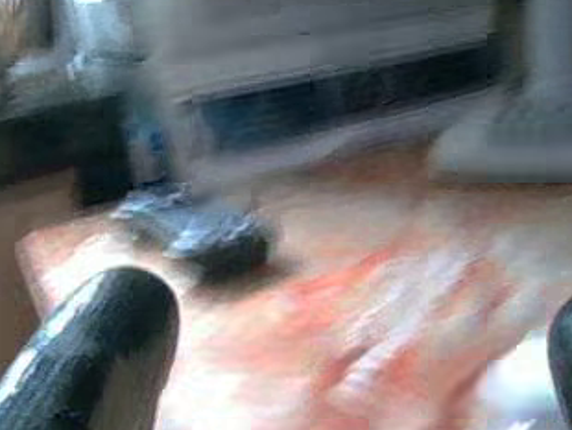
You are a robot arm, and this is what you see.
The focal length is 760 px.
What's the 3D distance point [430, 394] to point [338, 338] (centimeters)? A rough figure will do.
Somewhere around 9 cm.
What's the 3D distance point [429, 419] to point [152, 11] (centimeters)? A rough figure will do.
Somewhere around 74 cm.
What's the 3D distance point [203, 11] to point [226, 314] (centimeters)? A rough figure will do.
Somewhere around 56 cm.
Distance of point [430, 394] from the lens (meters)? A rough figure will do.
I'd estimate 0.41 m.
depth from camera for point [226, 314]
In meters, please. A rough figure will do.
Depth: 0.55 m.
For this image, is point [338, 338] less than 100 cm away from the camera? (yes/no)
yes
